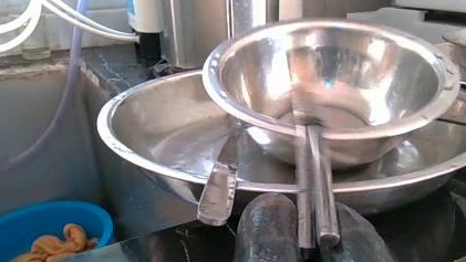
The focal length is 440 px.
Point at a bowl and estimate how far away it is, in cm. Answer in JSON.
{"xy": [376, 83], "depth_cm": 22.1}
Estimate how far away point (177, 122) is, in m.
0.256
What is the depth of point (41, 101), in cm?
51.8
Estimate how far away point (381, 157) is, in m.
0.198
